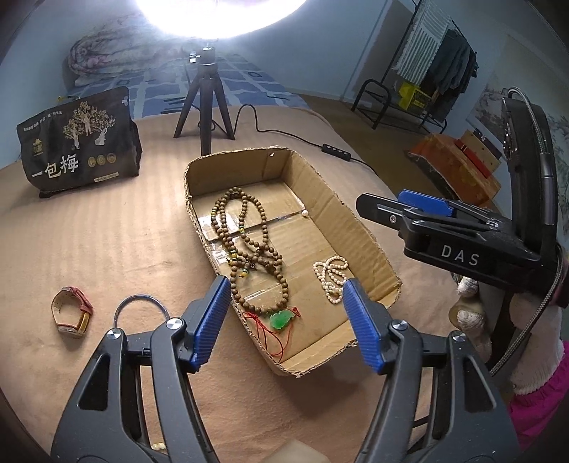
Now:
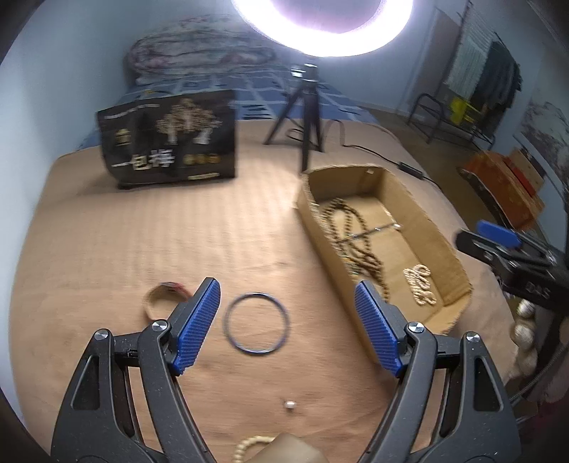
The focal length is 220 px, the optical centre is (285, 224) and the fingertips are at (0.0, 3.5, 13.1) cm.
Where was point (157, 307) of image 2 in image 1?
[63, 313]
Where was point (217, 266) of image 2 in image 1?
[110, 268]
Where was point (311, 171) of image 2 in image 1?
[194, 160]
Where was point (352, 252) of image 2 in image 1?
[245, 247]
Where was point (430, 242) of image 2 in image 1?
[345, 229]
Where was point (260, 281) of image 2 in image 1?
[145, 283]
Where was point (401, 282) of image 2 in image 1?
[309, 278]
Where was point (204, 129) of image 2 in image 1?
[102, 130]
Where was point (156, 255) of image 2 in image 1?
[62, 262]
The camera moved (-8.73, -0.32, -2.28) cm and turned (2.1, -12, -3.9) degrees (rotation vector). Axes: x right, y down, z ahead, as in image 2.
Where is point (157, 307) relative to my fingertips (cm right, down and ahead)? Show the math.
Match in image 1: (63, 313)
Lens distortion: too large to triangulate
Depth ~ 21.2 cm
Right of the camera ~ -15.0 cm
Down from the camera ~ 9.7 cm
From the fingertips = (right, down, depth) - fingertips = (-15.0, 9.7, 21.2) - (0.0, 3.5, 13.1) = (-15.0, 6.2, 8.1) cm
Would the fingertips close on that exact spot? no
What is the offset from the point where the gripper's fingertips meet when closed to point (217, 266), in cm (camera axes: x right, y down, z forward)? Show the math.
Match in image 1: (110, 268)
Lens distortion: too large to triangulate
Depth ~ 25.9 cm
Right of the camera ~ -8.4 cm
Down from the camera ~ 5.1 cm
From the fingertips = (right, down, depth) - fingertips = (-8.4, 5.1, 25.9) - (0.0, 3.5, 13.1) = (-8.4, 1.6, 12.8) cm
Would the fingertips close on that exact spot? no
